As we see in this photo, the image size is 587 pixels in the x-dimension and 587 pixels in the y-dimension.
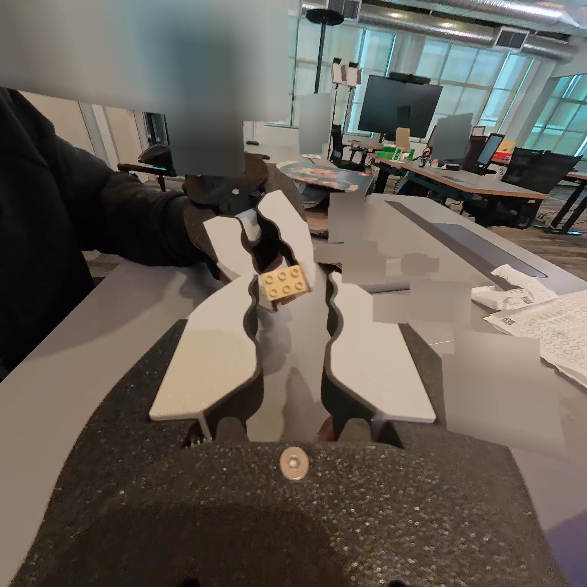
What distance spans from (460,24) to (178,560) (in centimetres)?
758.4

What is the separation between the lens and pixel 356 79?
407.6 centimetres

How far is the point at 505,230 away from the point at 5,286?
15.408ft

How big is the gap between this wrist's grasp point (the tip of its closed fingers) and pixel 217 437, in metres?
0.099

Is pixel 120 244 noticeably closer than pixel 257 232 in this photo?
No

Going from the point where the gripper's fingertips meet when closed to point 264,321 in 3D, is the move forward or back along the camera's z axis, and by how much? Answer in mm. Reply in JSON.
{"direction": "forward", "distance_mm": 126}

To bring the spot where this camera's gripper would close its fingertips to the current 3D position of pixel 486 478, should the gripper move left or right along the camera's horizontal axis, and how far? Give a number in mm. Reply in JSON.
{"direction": "right", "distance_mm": 41}

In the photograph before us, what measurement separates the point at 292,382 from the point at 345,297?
0.131m

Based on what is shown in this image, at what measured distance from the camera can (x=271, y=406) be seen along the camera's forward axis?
0.192 meters

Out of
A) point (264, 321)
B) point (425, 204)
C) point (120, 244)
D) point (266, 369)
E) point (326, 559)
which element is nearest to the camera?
point (326, 559)

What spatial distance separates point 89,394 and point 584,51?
8962mm

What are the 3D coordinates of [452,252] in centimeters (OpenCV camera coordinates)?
(31.0, -8.0, 48.2)

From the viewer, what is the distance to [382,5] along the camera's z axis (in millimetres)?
4396

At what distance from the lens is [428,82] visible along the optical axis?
461.9 centimetres

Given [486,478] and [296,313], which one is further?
[296,313]

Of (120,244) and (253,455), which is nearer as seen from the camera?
(253,455)

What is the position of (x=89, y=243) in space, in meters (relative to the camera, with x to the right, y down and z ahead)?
(-0.280, -0.069, 0.338)

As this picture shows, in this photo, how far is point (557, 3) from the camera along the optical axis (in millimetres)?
3642

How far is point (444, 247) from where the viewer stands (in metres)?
0.496

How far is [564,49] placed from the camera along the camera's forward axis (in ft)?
16.128

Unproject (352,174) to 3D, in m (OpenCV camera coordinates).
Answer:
(0.158, -0.319, 0.657)

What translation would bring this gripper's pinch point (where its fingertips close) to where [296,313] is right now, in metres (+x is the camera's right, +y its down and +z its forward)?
(0.003, 0.033, 0.143)

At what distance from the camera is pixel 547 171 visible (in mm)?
2304

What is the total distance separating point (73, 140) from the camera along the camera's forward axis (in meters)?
2.349

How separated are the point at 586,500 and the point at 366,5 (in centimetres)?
687.1

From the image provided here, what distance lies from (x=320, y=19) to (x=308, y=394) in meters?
3.802

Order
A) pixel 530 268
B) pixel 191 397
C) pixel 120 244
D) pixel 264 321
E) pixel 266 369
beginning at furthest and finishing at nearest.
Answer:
pixel 530 268 → pixel 120 244 → pixel 264 321 → pixel 266 369 → pixel 191 397
